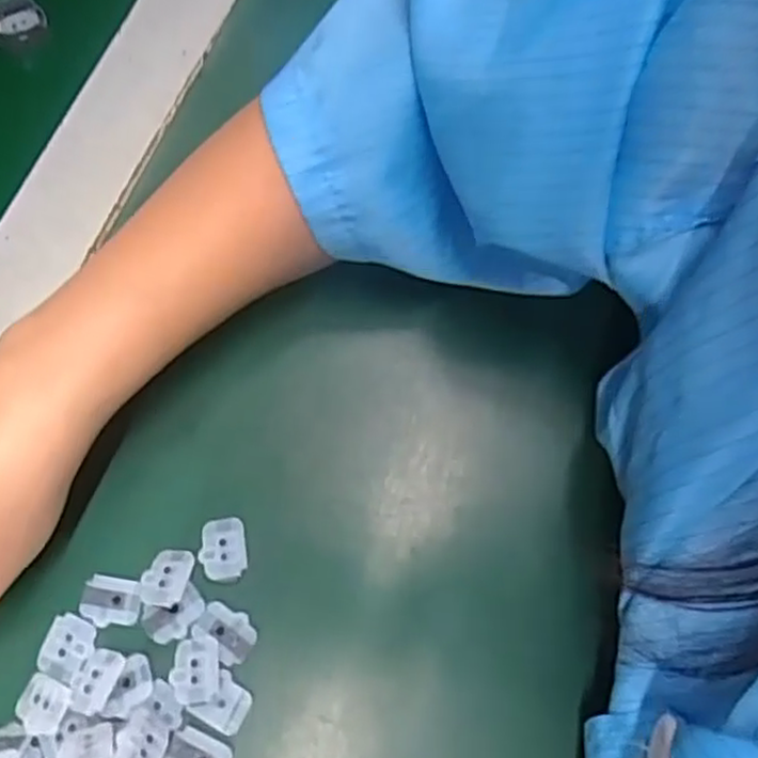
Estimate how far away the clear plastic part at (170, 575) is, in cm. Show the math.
Edge pixels: (167, 549), (167, 609)
Actual size ~ 2.2 cm
Apparent size = 609 - 549 = 60 px
Focal length ~ 760 px
Distance = focal length * actual size / apparent size = 760 * 2.2 / 60 = 27.9 cm
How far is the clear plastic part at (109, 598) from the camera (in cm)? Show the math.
Edge pixels: (79, 602), (140, 602)
Actual size ~ 2.2 cm
Apparent size = 140 - 79 = 61 px
Distance = focal length * actual size / apparent size = 760 * 2.2 / 61 = 27.4 cm
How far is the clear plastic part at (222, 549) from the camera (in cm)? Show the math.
Edge pixels: (223, 518), (223, 583)
Actual size ~ 2.4 cm
Apparent size = 583 - 518 = 65 px
Distance = focal length * actual size / apparent size = 760 * 2.4 / 65 = 28.1 cm
